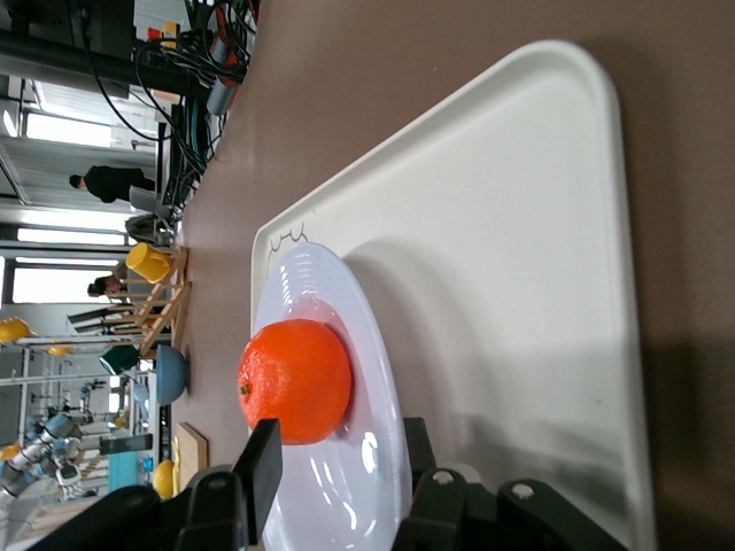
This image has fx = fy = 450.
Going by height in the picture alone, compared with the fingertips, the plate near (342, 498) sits lower.
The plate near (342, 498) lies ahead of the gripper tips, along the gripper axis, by 82 mm.
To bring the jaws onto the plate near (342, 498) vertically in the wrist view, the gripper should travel 78 mm down.
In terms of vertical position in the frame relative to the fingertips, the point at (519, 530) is further down.
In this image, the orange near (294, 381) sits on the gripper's left.
